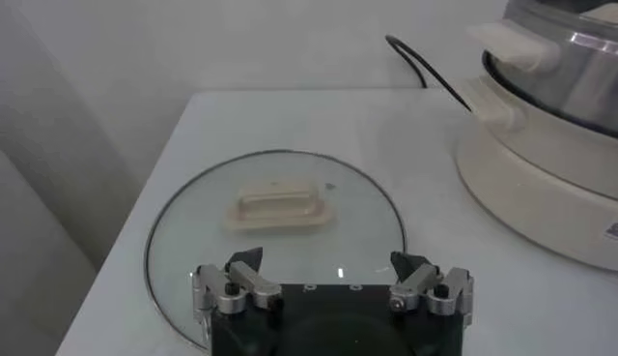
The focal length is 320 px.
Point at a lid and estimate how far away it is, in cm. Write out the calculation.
Position in the image: (335, 252)
Endpoints: (145, 276), (387, 196)
Size in the image = √((387 − 145)² + (276 − 196)²) = 255 px
Physical size ≈ 27.1 cm
Depth = focal length × physical size ÷ size in the image = 320 × 27.1 ÷ 255 = 34.0 cm
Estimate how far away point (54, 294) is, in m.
0.597
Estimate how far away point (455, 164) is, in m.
0.441
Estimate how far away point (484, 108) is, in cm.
31.7
